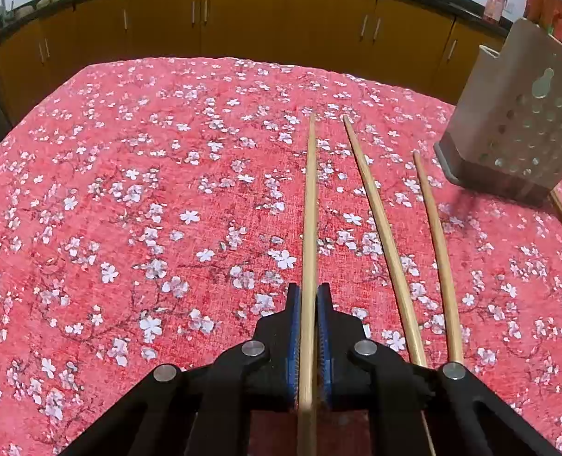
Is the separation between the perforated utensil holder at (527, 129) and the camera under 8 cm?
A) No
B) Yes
A
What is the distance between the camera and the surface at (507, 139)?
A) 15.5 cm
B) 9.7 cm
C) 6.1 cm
A
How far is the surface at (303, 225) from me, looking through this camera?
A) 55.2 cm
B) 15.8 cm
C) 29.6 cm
B
